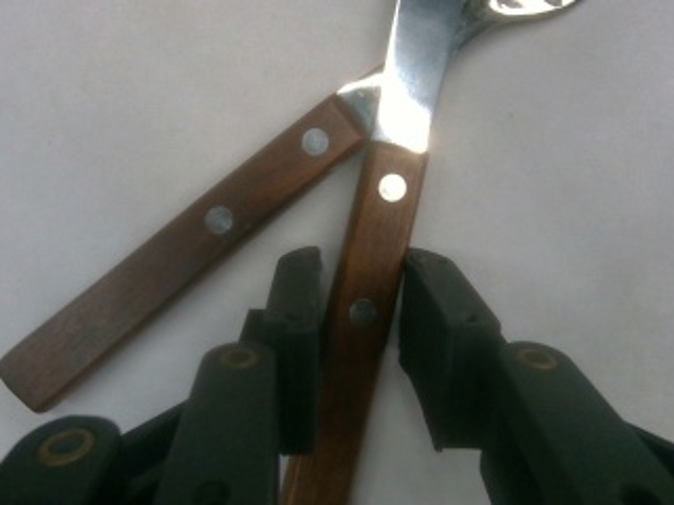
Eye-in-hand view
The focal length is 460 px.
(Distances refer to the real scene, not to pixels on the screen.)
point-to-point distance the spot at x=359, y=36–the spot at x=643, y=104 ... 69 millimeters
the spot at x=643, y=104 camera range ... 110 millimeters
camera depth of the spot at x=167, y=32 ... 107 millimeters
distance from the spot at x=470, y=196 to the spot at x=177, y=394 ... 85 millimeters
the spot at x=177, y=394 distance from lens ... 110 millimeters
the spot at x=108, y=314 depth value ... 99 millimeters
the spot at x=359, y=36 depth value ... 108 millimeters
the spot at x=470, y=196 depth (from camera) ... 110 millimeters
